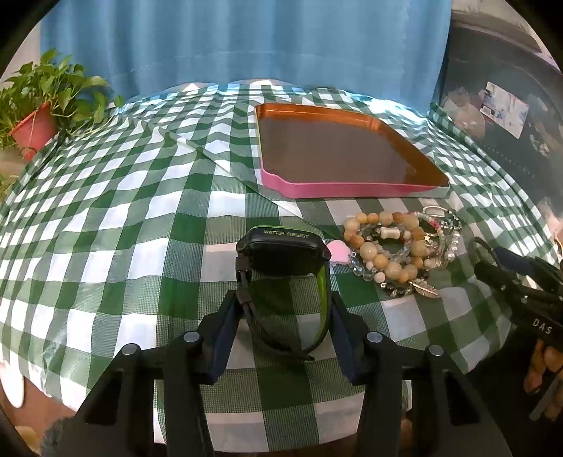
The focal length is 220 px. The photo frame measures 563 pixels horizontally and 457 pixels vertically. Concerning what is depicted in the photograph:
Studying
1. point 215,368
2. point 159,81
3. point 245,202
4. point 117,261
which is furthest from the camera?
point 159,81

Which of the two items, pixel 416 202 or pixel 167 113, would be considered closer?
pixel 416 202

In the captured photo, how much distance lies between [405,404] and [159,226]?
0.713 feet

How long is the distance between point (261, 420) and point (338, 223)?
0.155 metres

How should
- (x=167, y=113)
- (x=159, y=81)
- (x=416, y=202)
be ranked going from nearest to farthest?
1. (x=416, y=202)
2. (x=167, y=113)
3. (x=159, y=81)

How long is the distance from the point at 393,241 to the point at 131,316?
0.664 ft

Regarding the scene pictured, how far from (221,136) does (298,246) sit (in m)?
0.216

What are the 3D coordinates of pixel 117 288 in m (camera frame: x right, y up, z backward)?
(-0.117, -0.041, -0.118)

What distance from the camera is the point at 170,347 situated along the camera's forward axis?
0.063 metres

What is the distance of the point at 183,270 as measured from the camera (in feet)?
0.438

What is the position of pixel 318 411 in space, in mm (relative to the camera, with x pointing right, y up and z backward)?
(20, -97, -84)

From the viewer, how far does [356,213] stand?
18.8 cm

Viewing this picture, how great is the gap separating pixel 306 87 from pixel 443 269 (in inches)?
20.64

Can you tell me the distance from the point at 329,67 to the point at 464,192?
1.414 ft

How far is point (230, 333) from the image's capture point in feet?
0.285

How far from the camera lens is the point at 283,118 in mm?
342

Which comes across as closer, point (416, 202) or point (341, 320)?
point (341, 320)

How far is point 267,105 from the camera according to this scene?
0.345m

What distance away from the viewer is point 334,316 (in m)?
0.094

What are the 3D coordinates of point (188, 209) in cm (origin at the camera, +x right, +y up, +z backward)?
(-7.7, 1.6, -16.9)

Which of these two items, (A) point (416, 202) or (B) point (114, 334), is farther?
(A) point (416, 202)

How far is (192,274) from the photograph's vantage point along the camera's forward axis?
133 millimetres

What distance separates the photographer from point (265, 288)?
0.133 m
